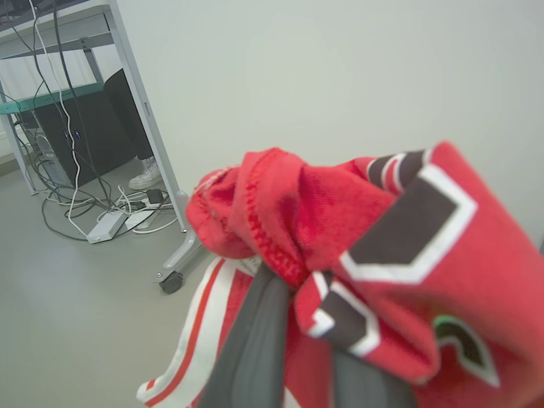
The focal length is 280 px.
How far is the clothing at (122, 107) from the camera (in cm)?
120.2
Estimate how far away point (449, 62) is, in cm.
46.0
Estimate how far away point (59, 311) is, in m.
0.769
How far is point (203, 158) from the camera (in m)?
0.733
